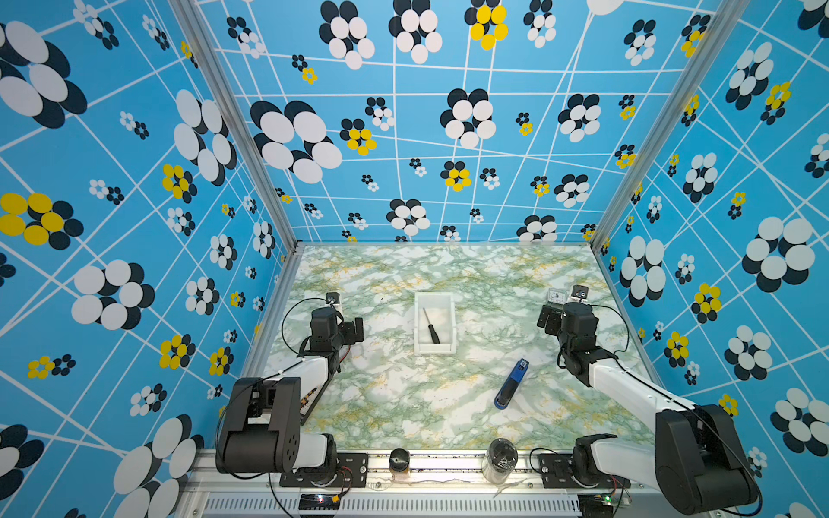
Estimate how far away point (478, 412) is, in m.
0.839
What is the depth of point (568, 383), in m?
0.883
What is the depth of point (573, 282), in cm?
110.4
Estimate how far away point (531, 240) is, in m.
1.260
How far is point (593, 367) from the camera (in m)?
0.613
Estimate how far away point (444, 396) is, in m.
0.863
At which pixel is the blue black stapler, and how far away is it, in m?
(502, 398), 0.817 m
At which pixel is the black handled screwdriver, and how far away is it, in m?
(435, 338), 0.961 m
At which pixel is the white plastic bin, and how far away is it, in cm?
(439, 307), 106.3 cm
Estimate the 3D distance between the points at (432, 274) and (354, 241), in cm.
35.7
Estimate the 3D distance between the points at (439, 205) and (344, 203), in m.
0.338
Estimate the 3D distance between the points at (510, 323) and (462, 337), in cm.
16.4
